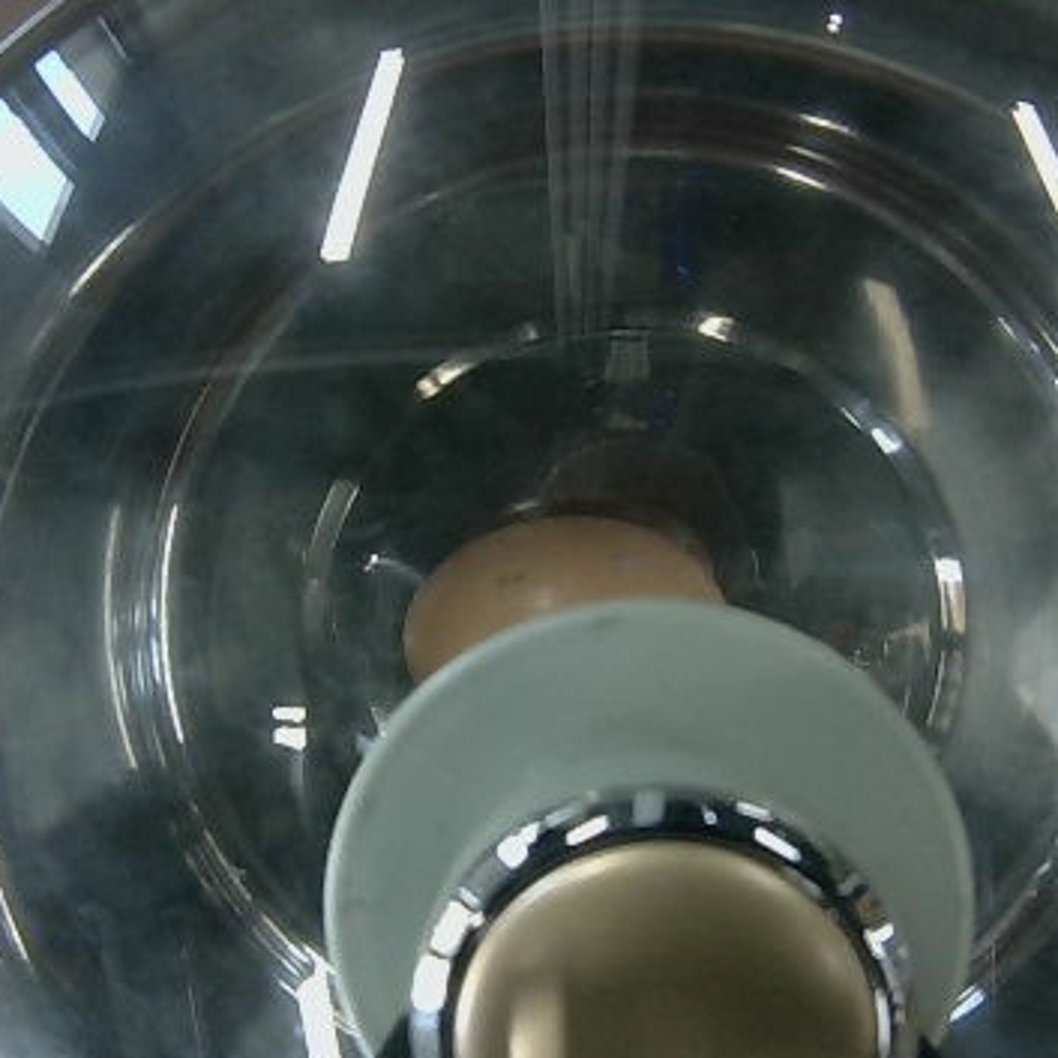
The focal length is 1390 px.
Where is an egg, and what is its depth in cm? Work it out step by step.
Pixel: (549, 561)
Edge pixels: (407, 617), (682, 545)
Size in the image = √((682 - 407)² + (617 - 545)²) = 284 px
True size ≈ 5.6 cm
Distance = focal length × true size / size in the image = 1390 × 5.6 / 284 = 27.4 cm
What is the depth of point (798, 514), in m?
0.269
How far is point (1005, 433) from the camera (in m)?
0.248
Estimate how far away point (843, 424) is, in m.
0.263
